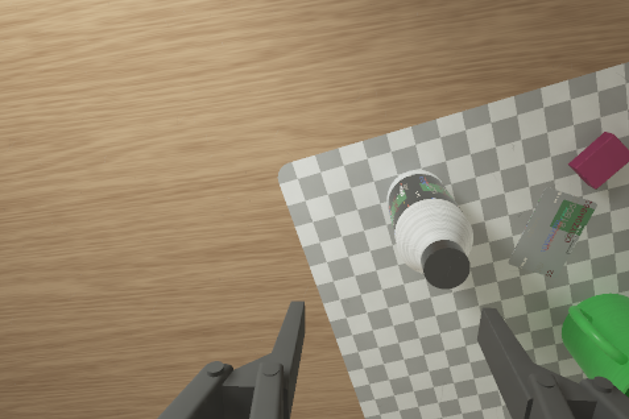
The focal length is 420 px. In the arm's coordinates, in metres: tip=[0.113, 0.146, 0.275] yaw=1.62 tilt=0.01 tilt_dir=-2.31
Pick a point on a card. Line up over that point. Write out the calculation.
Card: at (551, 232)
Spot straight below the gripper: (369, 158)
Gap right in the picture ≈ 0.183 m
Gap up in the picture ≈ -0.069 m
Picture right, in the arm's axes = (cos(yaw), sin(yaw)) = (cos(1.62), sin(1.62)) = (-0.049, 0.999)
Picture up, in the arm's axes = (-sin(yaw), cos(yaw)) = (-0.999, -0.049)
Move = gap right * picture right + gap up * picture up = 0.183 * (-0.049, 0.999) + (-0.069) * (-0.999, -0.049) = (0.060, 0.186) m
Target = tip + move = (0.113, 0.146) + (0.060, 0.186) = (0.173, 0.332) m
Distance to move = sqrt(0.060^2 + 0.186^2) = 0.195 m
Lined up to begin with (within 0.02 m)? 0.195 >= 0.02, so no
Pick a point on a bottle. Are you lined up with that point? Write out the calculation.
Bottle: at (430, 228)
Spot straight below the gripper: (369, 158)
Gap right in the picture ≈ 0.040 m
Gap up in the picture ≈ -0.022 m
Picture right, in the arm's axes = (cos(yaw), sin(yaw)) = (cos(1.62), sin(1.62)) = (-0.049, 0.999)
Picture up, in the arm's axes = (-sin(yaw), cos(yaw)) = (-0.999, -0.049)
Move = gap right * picture right + gap up * picture up = 0.040 * (-0.049, 0.999) + (-0.022) * (-0.999, -0.049) = (0.020, 0.041) m
Target = tip + move = (0.113, 0.146) + (0.020, 0.041) = (0.133, 0.187) m
Distance to move = sqrt(0.020^2 + 0.041^2) = 0.046 m
Lined up (within 0.02 m)? 0.046 >= 0.02, so no
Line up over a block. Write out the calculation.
Block: at (601, 160)
Spot straight below the gripper: (369, 158)
Gap right in the picture ≈ 0.206 m
Gap up in the picture ≈ 0.008 m
Picture right, in the arm's axes = (cos(yaw), sin(yaw)) = (cos(1.62), sin(1.62)) = (-0.049, 0.999)
Picture up, in the arm's axes = (-sin(yaw), cos(yaw)) = (-0.999, -0.049)
Move = gap right * picture right + gap up * picture up = 0.206 * (-0.049, 0.999) + 0.008 * (-0.999, -0.049) = (-0.018, 0.205) m
Target = tip + move = (0.113, 0.146) + (-0.018, 0.205) = (0.095, 0.351) m
Distance to move = sqrt((-0.018)^2 + 0.205^2) = 0.206 m
Lined up to begin with (within 0.02 m)? 0.206 >= 0.02, so no
